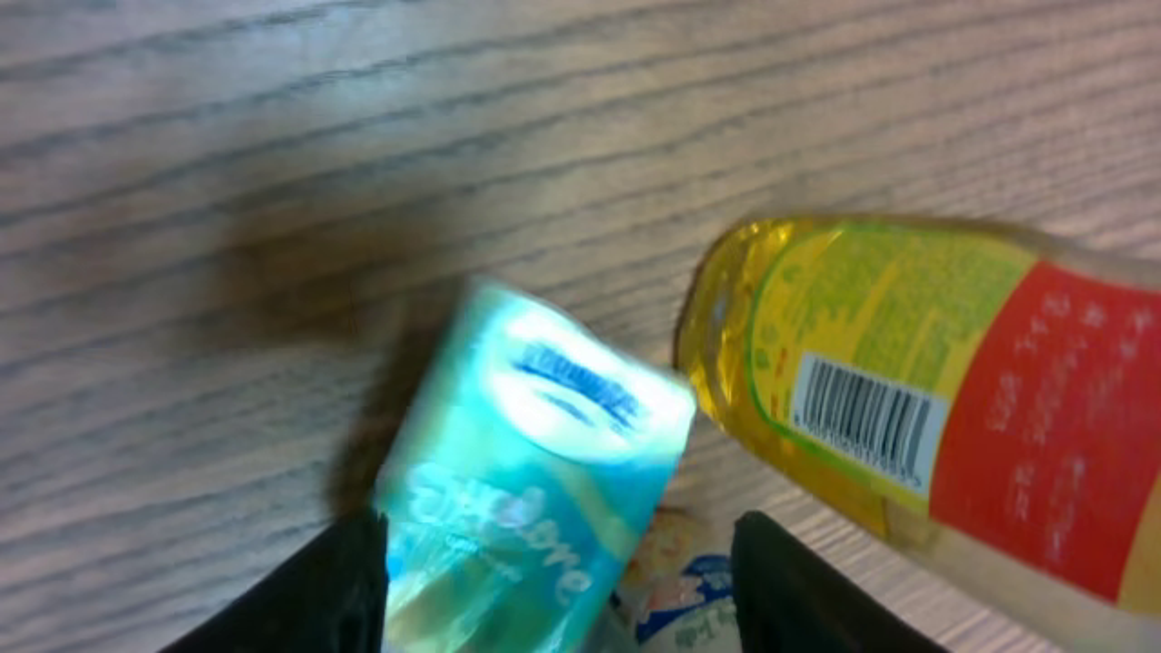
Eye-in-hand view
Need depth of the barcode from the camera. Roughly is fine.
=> 10 centimetres
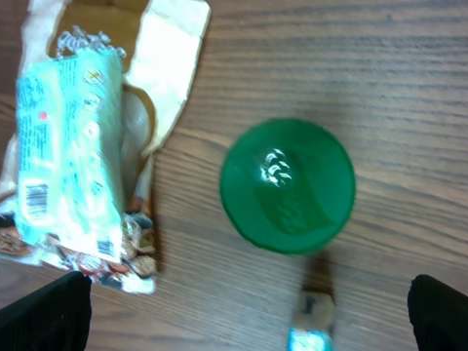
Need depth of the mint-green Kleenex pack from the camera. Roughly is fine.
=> 20 centimetres
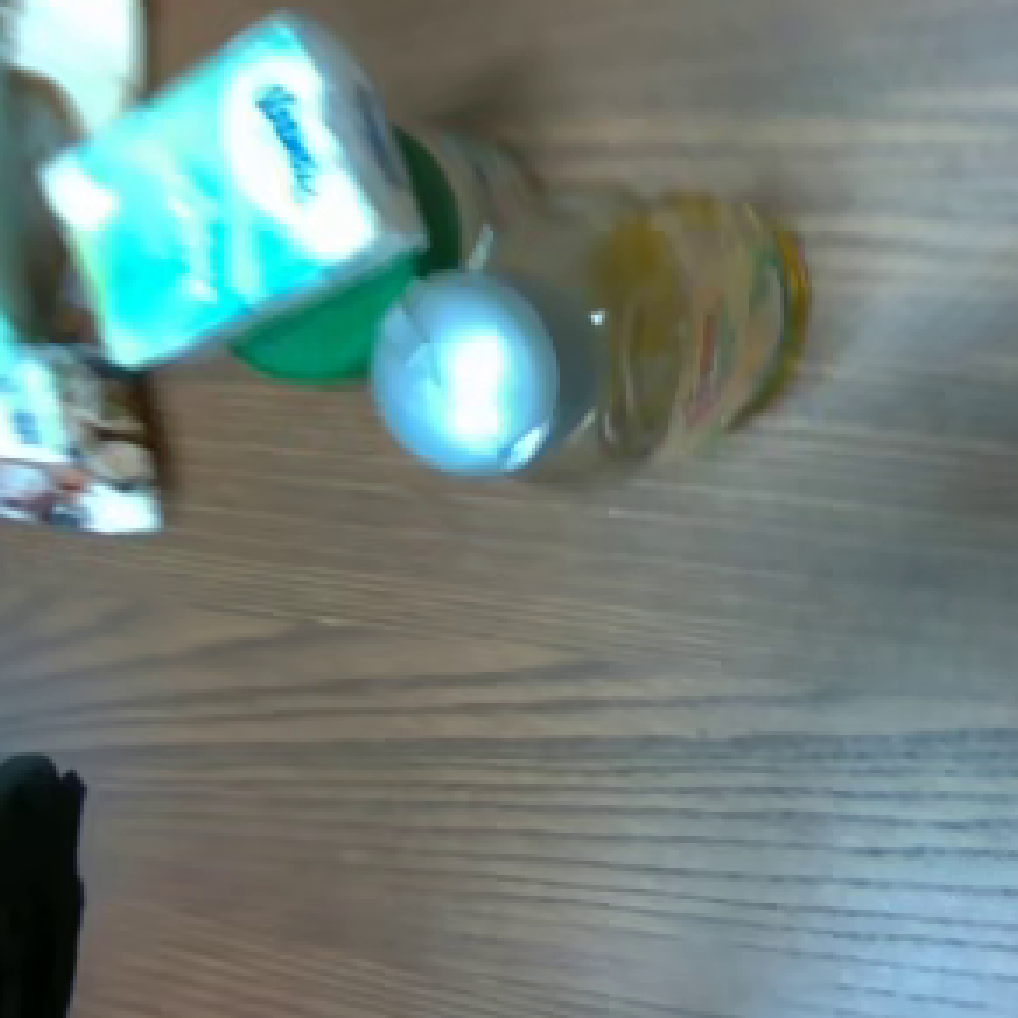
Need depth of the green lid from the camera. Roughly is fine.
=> 27 centimetres
